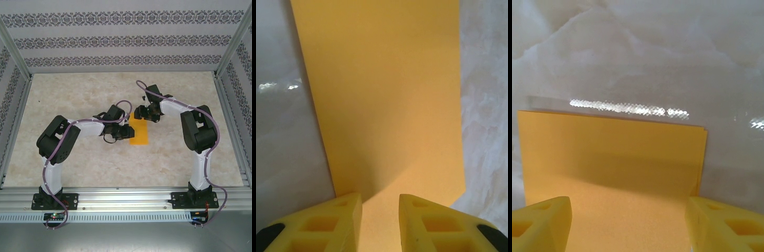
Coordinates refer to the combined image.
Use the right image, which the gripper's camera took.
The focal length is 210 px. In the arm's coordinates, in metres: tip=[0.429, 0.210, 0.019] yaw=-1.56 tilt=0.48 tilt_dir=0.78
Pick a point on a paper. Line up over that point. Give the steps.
Paper: pixel (613, 152)
Spot straight below the gripper: (637, 195)
Error right in the picture ≈ -0.012 m
Error up in the picture ≈ 0.022 m
Picture right, in the arm's axes = (cos(yaw), sin(yaw)) = (cos(-1.56), sin(-1.56)) = (0.011, -1.000)
Picture up, in the arm's axes = (-sin(yaw), cos(yaw)) = (1.000, 0.011)
Move = error right × picture right + error up × picture up = -0.012 × (0.011, -1.000) + 0.022 × (1.000, 0.011) = (0.022, 0.012) m
Target = tip + move = (0.429, 0.210) + (0.022, 0.012) = (0.451, 0.222) m
Length of the move = √(0.022² + 0.012²) = 0.025 m
Lined up before moving (within 0.02 m)? 0.025 ≥ 0.02, so no
